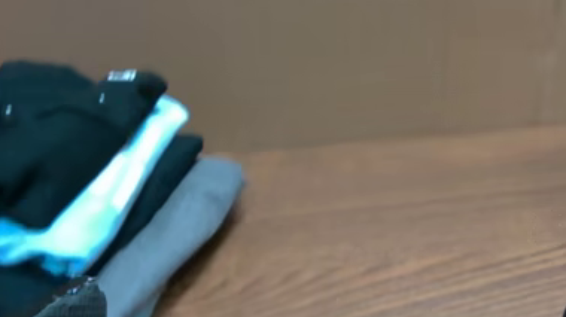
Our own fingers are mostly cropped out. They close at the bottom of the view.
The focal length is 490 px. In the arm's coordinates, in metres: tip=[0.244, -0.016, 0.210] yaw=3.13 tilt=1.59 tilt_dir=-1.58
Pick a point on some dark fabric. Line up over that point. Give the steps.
Dark fabric: at (179, 157)
Spot straight below the gripper: below the image
Error right in the image ≈ -0.150 m
Error up in the image ≈ 0.322 m
Image right, in the arm's axes = (cos(yaw), sin(yaw)) = (cos(3.13), sin(3.13)) = (-1.000, 0.012)
Image up, in the arm's axes = (-sin(yaw), cos(yaw)) = (-0.012, -1.000)
Move = error right × image right + error up × image up = -0.150 × (-1.000, 0.012) + 0.322 × (-0.012, -1.000) = (0.146, -0.324) m
New position = tip + move = (0.244, -0.016) + (0.146, -0.324) = (0.390, -0.340) m
Length of the move = √(0.146² + (-0.324)²) = 0.355 m
Lined up before the move (within 0.02 m)? 0.355 ≥ 0.02, so no
